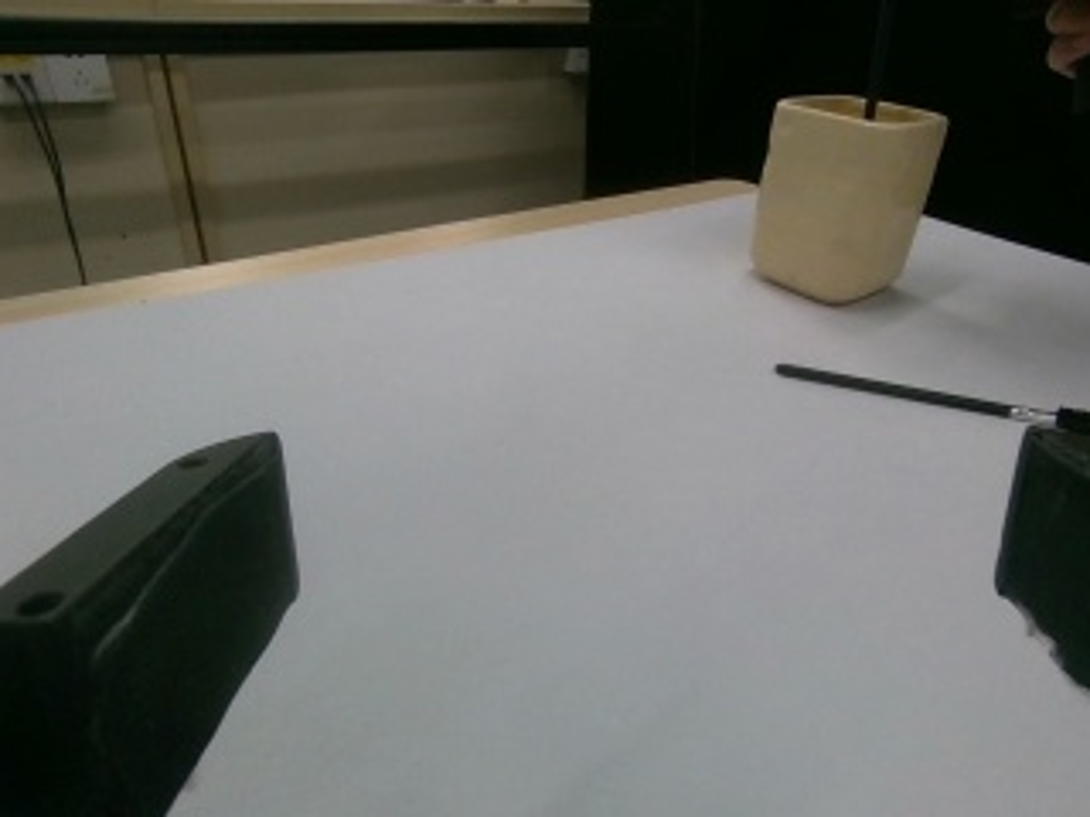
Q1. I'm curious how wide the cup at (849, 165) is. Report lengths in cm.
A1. 9.6

